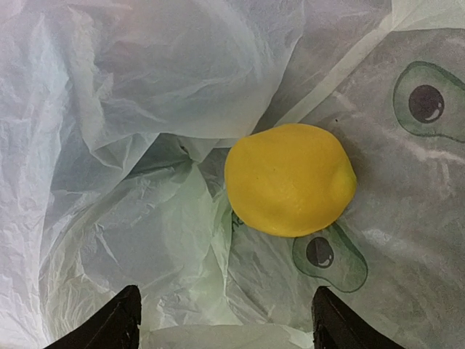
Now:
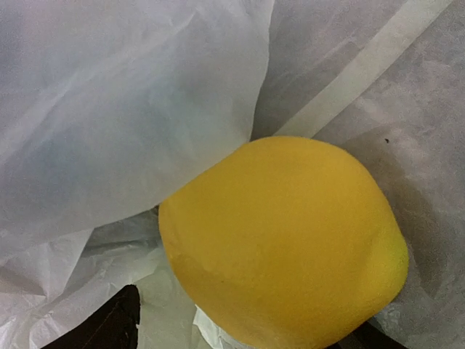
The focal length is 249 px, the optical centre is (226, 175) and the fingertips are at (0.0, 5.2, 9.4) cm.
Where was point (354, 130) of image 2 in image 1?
[320, 116]
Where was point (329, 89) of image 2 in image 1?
[308, 96]
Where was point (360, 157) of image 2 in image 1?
[326, 129]
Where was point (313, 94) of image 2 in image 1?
[299, 99]
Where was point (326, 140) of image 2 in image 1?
[306, 123]
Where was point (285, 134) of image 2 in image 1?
[283, 122]
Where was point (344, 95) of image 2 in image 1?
[316, 99]
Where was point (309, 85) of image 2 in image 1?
[297, 94]
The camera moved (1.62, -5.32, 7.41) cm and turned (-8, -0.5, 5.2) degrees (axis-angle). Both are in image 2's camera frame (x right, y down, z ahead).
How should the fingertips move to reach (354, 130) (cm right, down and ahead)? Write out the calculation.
Match in image 1: (320, 116)
Lens distortion: too large to triangulate
Estimated depth ≈ 8.1 cm
Right of the camera ≈ 4.6 cm
Down from the camera ≈ -1.6 cm
From the fingertips = (right, down, depth) − fingertips = (4.6, -1.6, 8.1) − (0.0, 5.2, 9.4) = (4.6, -6.8, -1.3) cm
Between the fingers? no
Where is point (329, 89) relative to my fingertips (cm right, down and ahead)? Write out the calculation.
Match in image 1: (308, 96)
Lens distortion: too large to triangulate
Estimated depth ≈ 8.5 cm
Right of the camera ≈ 3.9 cm
Down from the camera ≈ -3.3 cm
From the fingertips = (right, down, depth) − fingertips = (3.9, -3.3, 8.5) − (0.0, 5.2, 9.4) = (3.9, -8.5, -0.9) cm
Between the fingers? no
